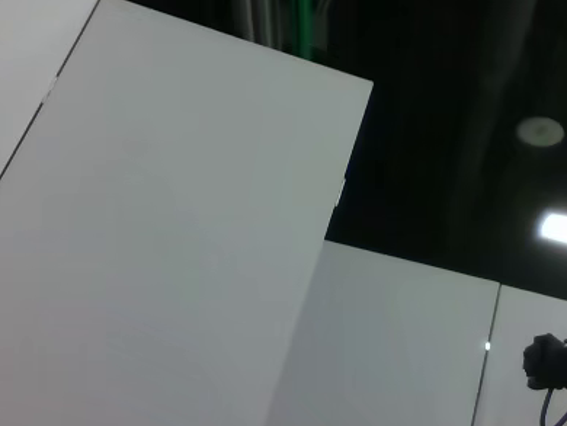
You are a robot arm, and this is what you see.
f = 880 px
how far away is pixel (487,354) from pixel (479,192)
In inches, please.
103.6 in
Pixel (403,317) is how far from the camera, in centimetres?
160.9 cm
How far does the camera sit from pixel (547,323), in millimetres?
1580 mm
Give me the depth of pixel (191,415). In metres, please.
0.948 m
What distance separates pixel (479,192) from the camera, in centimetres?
410.9 cm
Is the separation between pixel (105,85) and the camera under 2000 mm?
yes
